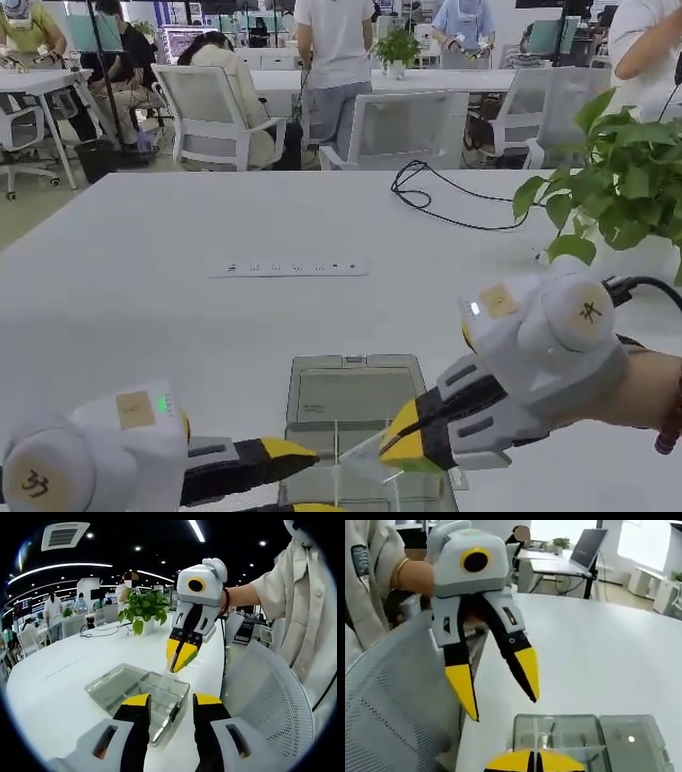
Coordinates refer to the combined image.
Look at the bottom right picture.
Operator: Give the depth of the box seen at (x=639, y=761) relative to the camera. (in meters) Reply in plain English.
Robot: The distance from the camera to the box seen at (x=639, y=761) is 0.172 m.
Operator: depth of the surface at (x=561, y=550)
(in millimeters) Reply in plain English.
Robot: From where the picture was taken, the surface at (x=561, y=550) is about 2742 mm away.
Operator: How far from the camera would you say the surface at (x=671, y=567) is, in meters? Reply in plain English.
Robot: Seen from the camera, the surface at (x=671, y=567) lies at a depth of 3.316 m.
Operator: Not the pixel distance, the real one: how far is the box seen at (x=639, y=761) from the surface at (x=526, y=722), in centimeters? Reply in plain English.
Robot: Straight-line distance, the box seen at (x=639, y=761) to the surface at (x=526, y=722): 17.6 cm.
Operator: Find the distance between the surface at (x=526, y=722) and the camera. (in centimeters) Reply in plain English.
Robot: The camera sees the surface at (x=526, y=722) at a depth of 23.2 cm.
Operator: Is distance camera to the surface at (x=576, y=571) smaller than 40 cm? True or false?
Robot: false
